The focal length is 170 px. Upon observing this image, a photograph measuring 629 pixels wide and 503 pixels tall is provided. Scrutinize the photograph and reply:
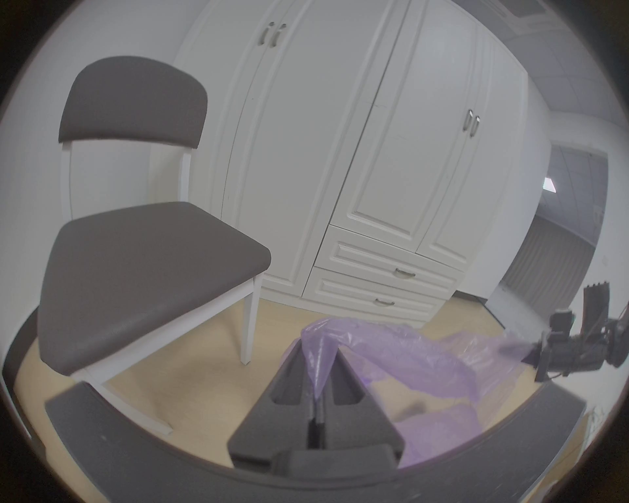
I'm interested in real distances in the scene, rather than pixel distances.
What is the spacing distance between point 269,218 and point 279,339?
47.0 centimetres

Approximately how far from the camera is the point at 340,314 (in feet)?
2.728

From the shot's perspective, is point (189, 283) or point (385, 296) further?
point (385, 296)

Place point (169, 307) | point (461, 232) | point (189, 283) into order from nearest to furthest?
point (169, 307), point (189, 283), point (461, 232)

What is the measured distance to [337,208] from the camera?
0.584 meters

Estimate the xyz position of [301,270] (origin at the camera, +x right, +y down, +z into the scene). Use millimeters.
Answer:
(-53, 75, 701)

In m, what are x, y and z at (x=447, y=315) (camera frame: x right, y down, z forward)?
(1.115, 0.530, 1.141)

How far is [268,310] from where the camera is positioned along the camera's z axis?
73.5 centimetres

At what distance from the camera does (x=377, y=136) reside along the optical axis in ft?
1.546

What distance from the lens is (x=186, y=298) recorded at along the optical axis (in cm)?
16.8

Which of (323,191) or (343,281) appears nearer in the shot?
(323,191)

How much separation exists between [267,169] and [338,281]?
0.519 metres

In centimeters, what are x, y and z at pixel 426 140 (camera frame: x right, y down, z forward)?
(39.9, -39.5, 46.5)

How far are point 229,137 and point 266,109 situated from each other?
15.6cm

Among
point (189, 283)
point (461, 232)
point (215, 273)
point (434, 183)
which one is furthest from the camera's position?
point (461, 232)

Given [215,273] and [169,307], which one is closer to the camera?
[169,307]

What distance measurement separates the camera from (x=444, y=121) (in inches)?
16.67

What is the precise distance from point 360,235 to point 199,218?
1.713 feet

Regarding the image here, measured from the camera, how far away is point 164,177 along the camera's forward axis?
0.510 meters

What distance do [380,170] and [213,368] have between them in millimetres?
859

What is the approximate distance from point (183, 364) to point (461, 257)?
1228 millimetres

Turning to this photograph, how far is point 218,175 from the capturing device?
525mm

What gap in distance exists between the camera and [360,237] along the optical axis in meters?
0.630
